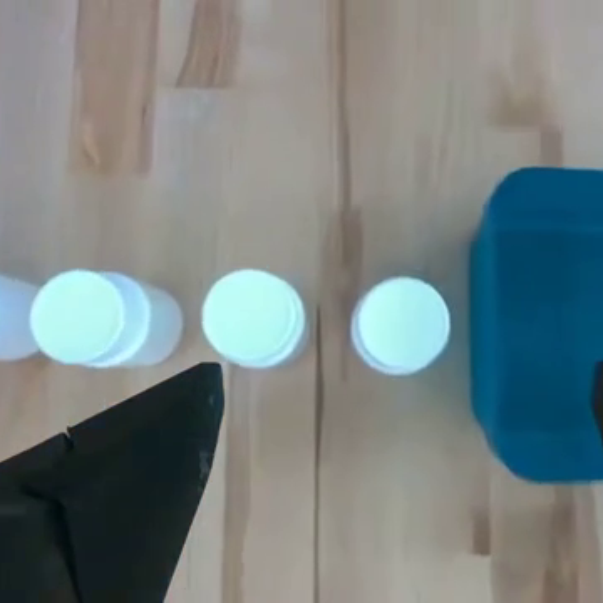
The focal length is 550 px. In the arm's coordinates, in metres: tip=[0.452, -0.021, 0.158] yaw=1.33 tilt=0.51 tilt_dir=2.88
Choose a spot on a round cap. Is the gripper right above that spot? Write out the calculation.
Round cap: at (401, 324)
Spot straight below the gripper: (388, 384)
Offset right in the picture ≈ 0.003 m
Offset up in the picture ≈ 0.023 m
Picture right, in the arm's axes = (cos(yaw), sin(yaw)) = (cos(1.33), sin(1.33)) = (0.238, 0.971)
Picture up, in the arm's axes = (-sin(yaw), cos(yaw)) = (-0.971, 0.238)
Move = offset right × picture right + offset up × picture up = 0.003 × (0.238, 0.971) + 0.023 × (-0.971, 0.238) = (-0.022, 0.008) m
Goal = tip + move = (0.452, -0.021) + (-0.022, 0.008) = (0.430, -0.013) m
Distance to move = √((-0.022)² + 0.008²) = 0.023 m
Lined up (within 0.02 m)? 0.023 ≥ 0.02, so no
